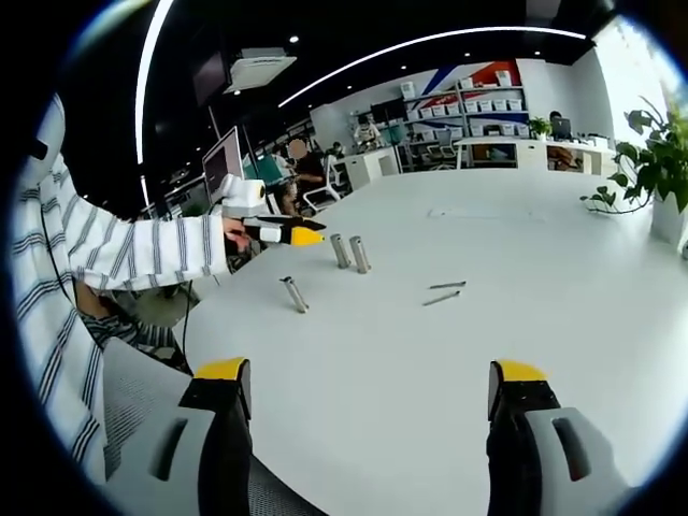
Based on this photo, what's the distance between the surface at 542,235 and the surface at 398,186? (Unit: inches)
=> 25.5 inches
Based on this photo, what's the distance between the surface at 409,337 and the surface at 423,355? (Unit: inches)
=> 1.3 inches
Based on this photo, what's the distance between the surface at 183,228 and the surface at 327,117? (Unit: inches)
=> 240.5 inches
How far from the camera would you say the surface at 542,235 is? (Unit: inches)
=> 13.0 inches
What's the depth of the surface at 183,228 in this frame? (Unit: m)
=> 0.278 metres
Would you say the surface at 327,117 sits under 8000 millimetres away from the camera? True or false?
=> True
